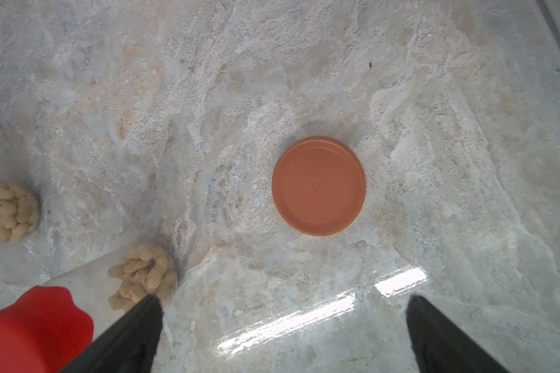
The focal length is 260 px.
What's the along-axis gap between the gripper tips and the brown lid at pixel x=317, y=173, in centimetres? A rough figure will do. 13
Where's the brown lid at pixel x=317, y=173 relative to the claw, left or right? right
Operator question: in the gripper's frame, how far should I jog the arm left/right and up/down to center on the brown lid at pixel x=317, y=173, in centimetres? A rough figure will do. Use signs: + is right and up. (2, -2)
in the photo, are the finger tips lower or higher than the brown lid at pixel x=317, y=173 lower
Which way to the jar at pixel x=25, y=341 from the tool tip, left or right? left
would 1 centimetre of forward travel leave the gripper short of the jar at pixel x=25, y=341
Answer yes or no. yes
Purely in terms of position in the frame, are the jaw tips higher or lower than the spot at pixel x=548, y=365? higher
